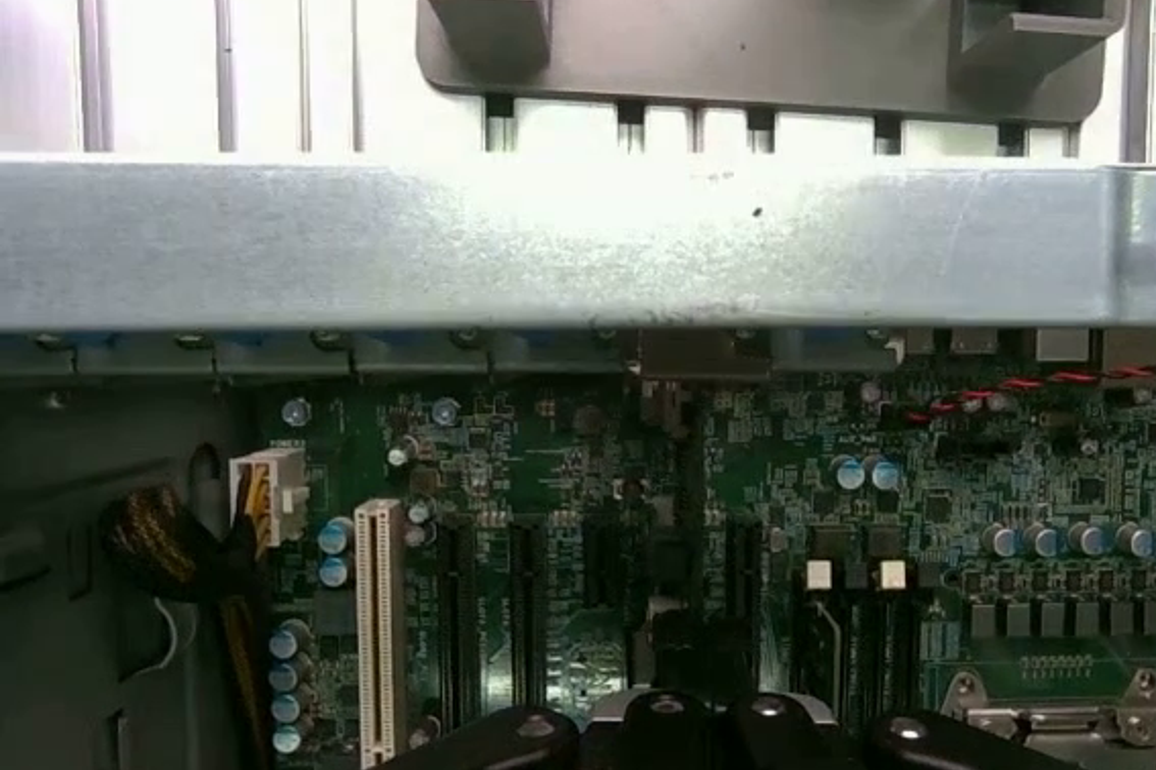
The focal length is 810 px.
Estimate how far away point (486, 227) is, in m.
0.077
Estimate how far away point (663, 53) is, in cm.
23.9
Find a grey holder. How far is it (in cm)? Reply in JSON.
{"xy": [918, 9], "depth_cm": 24.2}
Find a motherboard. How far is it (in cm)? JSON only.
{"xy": [975, 538], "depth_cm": 23.4}
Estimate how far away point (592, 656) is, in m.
0.231
